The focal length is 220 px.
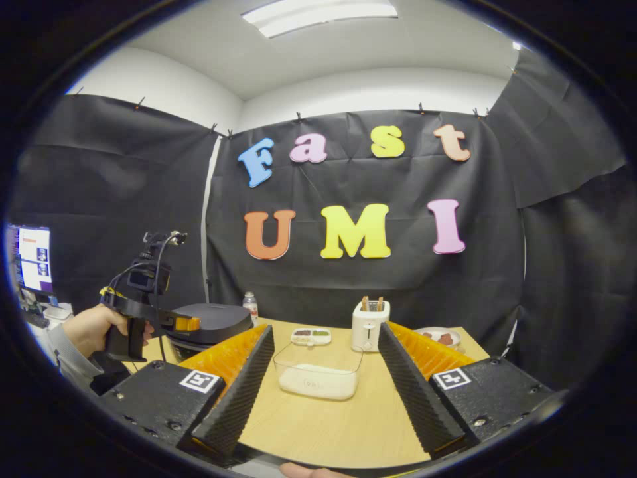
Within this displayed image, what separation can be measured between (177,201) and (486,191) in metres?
1.880

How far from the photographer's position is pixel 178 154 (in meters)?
1.144

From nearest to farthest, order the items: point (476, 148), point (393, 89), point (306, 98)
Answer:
point (476, 148) < point (393, 89) < point (306, 98)

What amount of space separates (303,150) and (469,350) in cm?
141.4

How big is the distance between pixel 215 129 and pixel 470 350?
2.179m

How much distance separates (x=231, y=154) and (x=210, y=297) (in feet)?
3.573

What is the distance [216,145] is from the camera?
1.323 meters

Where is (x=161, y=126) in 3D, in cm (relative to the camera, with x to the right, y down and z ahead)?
(-107.9, -88.4, 95.9)

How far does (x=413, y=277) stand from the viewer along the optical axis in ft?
3.121

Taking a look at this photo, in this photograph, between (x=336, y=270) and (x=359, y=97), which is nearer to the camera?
(x=336, y=270)

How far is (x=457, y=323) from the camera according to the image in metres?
0.830

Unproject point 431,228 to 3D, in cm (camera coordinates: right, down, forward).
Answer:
(56.6, -6.1, 96.1)

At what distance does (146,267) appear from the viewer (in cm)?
30.9

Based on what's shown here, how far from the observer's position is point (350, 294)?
3.407 ft

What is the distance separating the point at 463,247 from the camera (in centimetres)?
87.7

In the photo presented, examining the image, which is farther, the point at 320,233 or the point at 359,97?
the point at 359,97

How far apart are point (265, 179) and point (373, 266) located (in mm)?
845

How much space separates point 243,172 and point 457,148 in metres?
1.347

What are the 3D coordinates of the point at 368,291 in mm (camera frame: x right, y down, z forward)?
(250, 298, 1014)

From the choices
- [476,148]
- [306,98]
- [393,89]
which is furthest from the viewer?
[306,98]

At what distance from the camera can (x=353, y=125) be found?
1189 millimetres

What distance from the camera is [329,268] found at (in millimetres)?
1090

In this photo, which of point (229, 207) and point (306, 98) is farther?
point (306, 98)
